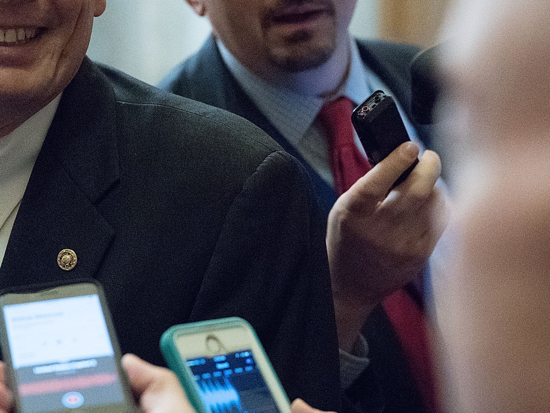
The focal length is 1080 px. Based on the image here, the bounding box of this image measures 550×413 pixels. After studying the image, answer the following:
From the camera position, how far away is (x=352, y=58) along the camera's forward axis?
221 centimetres

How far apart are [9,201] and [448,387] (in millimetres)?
901

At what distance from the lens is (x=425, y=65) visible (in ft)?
5.63

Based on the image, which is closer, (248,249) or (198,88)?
(248,249)

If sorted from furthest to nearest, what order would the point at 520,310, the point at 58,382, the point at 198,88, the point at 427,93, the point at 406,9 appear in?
the point at 406,9
the point at 198,88
the point at 427,93
the point at 58,382
the point at 520,310

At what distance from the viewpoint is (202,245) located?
1.48 m

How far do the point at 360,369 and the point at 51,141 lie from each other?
0.65 metres

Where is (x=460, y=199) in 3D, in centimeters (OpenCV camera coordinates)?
(11, 0, 66)

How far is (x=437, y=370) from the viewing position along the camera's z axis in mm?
1874

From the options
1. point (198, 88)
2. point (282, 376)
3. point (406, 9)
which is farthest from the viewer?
point (406, 9)

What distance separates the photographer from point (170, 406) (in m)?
1.04

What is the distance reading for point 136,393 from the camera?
110 cm

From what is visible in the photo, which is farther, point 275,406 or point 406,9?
point 406,9

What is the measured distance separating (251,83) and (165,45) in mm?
3177

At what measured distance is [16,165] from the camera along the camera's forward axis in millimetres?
1533

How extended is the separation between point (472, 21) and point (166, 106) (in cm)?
105

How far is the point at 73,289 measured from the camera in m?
1.16

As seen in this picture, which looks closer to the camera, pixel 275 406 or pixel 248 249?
pixel 275 406

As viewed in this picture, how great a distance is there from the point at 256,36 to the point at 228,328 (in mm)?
1002

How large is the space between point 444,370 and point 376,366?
238 mm

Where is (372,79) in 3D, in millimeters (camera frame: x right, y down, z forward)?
(202, -265, 2283)

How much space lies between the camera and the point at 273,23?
6.84 feet

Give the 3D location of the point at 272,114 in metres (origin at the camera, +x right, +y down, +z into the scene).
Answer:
(-0.01, -0.18, 2.09)
